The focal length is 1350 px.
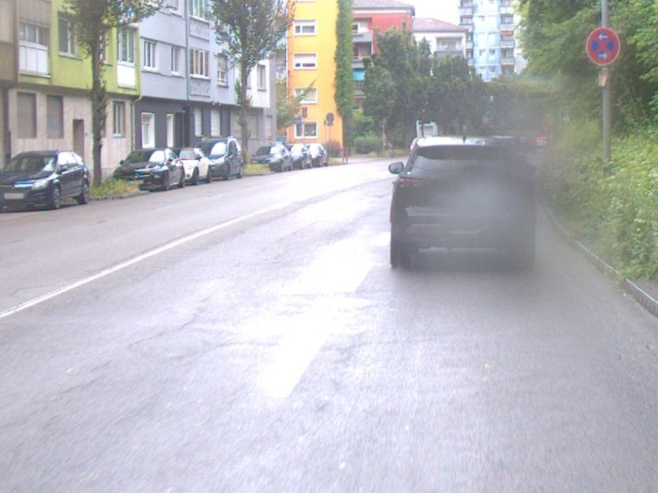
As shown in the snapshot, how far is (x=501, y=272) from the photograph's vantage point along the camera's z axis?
1590 centimetres

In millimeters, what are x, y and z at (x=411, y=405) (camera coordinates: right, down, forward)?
(504, 915, 8252)

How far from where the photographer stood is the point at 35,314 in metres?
13.0

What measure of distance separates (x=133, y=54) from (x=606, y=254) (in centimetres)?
4579

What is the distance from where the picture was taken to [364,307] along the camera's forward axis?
12902 mm

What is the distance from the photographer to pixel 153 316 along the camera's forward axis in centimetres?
1256

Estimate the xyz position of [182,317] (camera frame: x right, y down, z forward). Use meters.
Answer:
(-1.30, 0.60, 12.32)

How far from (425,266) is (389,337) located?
5.74 metres

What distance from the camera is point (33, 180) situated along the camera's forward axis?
116 ft

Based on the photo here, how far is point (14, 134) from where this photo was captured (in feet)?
151

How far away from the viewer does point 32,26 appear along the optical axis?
154ft

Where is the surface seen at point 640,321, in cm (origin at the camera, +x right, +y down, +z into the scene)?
(274, 64, 1176)

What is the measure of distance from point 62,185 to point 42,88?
534 inches

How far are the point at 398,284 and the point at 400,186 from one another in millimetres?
1098

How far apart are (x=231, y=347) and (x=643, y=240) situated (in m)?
5.78

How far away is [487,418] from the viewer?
784 cm

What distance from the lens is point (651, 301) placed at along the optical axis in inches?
508

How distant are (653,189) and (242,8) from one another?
4820 centimetres
